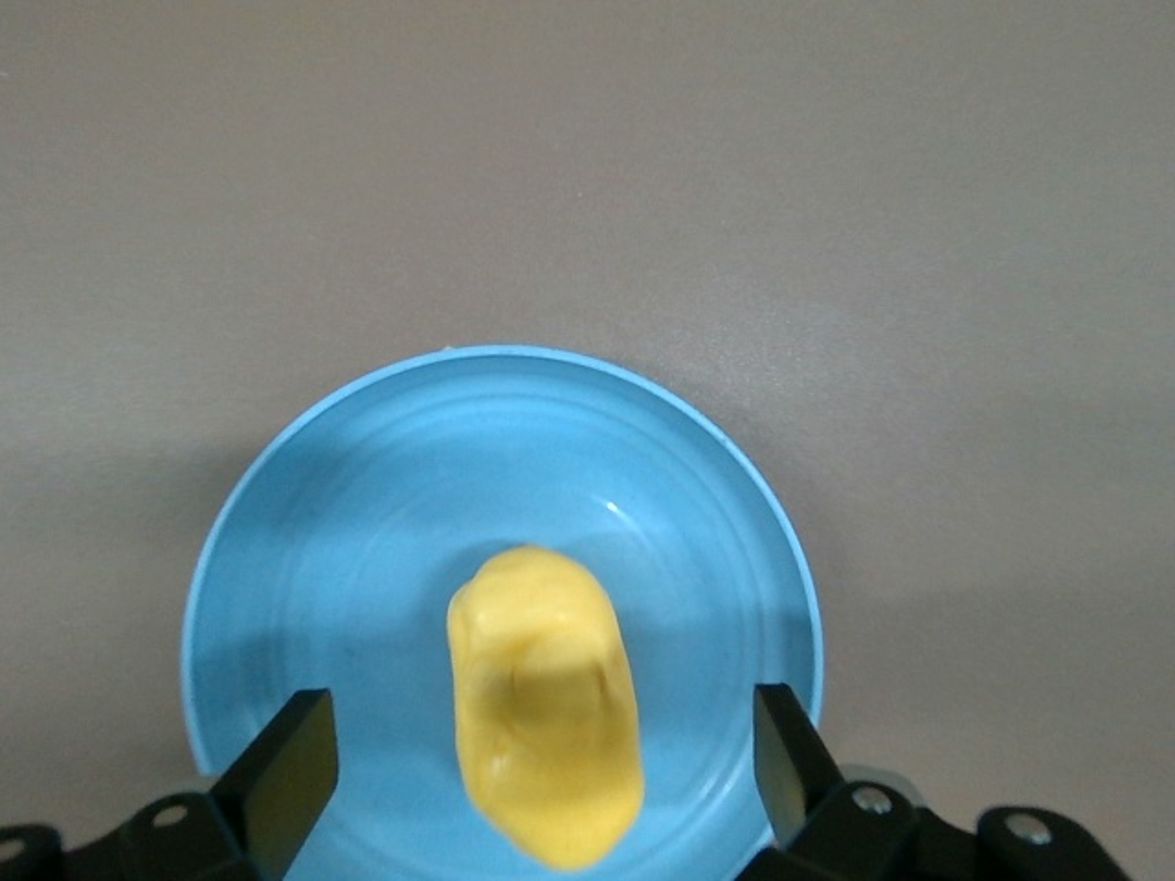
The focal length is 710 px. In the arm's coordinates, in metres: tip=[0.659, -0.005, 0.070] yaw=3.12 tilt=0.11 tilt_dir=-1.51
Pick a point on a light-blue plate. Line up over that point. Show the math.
Light-blue plate: at (331, 533)
Where the gripper would land: (550, 671)
Error right in the image ≈ -0.073 m
Error up in the image ≈ 0.031 m
Image right, in the arm's axes = (cos(yaw), sin(yaw)) = (cos(3.12), sin(3.12)) = (-1.000, 0.022)
Image up, in the arm's axes = (-sin(yaw), cos(yaw)) = (-0.022, -1.000)
Move = error right · image right + error up · image up = -0.073 · (-1.000, 0.022) + 0.031 · (-0.022, -1.000) = (0.072, -0.033) m
New position = tip + move = (0.659, -0.005) + (0.072, -0.033) = (0.731, -0.038) m
Distance to move = √(0.072² + (-0.033)²) = 0.079 m
Lined up to begin with (within 0.02 m)? 0.079 ≥ 0.02, so no
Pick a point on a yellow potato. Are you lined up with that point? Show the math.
Yellow potato: at (546, 725)
Where the gripper would land: (550, 671)
Error right in the image ≈ -0.002 m
Error up in the image ≈ -0.014 m
Image right, in the arm's axes = (cos(yaw), sin(yaw)) = (cos(3.12), sin(3.12)) = (-1.000, 0.022)
Image up, in the arm's axes = (-sin(yaw), cos(yaw)) = (-0.022, -1.000)
Move = error right · image right + error up · image up = -0.002 · (-1.000, 0.022) + (-0.014) · (-0.022, -1.000) = (0.002, 0.014) m
New position = tip + move = (0.659, -0.005) + (0.002, 0.014) = (0.661, 0.009) m
Distance to move = √(0.002² + 0.014²) = 0.014 m
Lined up (within 0.02 m)? 0.014 < 0.02, so yes
